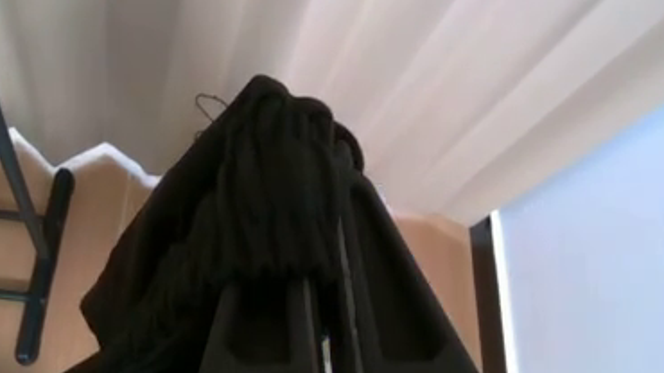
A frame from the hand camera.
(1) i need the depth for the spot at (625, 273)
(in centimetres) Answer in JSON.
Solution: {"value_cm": 100.6}
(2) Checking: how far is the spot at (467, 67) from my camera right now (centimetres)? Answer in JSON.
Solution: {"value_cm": 93.1}
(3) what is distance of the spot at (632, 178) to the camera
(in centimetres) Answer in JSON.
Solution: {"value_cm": 102.3}
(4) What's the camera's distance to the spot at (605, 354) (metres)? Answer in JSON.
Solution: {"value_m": 1.014}
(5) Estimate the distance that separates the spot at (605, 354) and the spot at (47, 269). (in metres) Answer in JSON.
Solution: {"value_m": 1.026}
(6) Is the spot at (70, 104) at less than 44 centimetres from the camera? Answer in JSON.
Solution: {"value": false}
